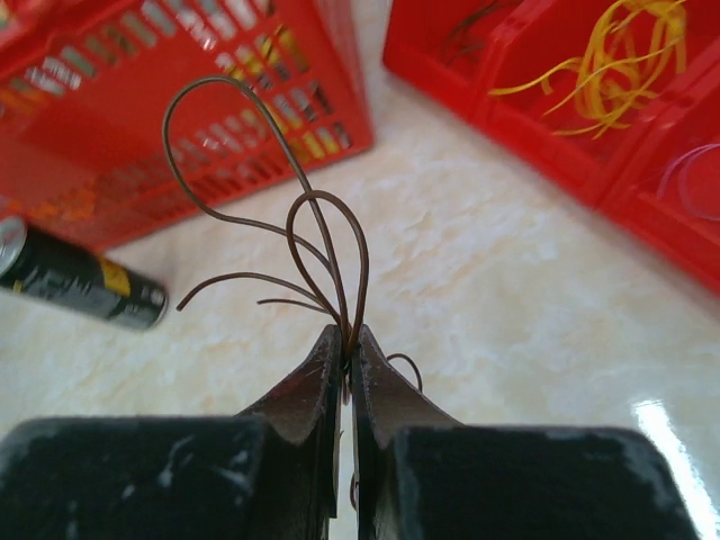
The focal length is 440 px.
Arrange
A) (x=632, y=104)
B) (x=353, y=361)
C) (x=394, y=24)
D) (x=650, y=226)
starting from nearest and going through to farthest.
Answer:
(x=353, y=361), (x=650, y=226), (x=632, y=104), (x=394, y=24)

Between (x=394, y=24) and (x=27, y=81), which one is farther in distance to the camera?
(x=394, y=24)

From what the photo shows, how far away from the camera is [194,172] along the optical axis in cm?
39.9

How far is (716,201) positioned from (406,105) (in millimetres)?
259

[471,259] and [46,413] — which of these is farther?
[46,413]

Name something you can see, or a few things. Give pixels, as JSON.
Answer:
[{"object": "dark brown cable", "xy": [327, 259]}]

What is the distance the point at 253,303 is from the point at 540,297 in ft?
0.807

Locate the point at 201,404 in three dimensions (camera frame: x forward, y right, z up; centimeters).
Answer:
(39.1, -14.1, -11.6)

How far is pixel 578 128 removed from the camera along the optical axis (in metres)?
0.336

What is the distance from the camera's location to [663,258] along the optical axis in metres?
0.290

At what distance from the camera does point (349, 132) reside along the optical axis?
1.249 ft

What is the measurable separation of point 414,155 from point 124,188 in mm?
268

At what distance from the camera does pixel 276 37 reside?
11.05 inches

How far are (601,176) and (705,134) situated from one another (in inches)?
3.44

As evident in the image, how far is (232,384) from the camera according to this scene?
1.265ft

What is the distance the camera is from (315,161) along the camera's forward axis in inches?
16.35

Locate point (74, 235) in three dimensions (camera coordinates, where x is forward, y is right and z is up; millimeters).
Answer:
(469, -306, 41)

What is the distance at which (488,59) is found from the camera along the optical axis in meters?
0.316
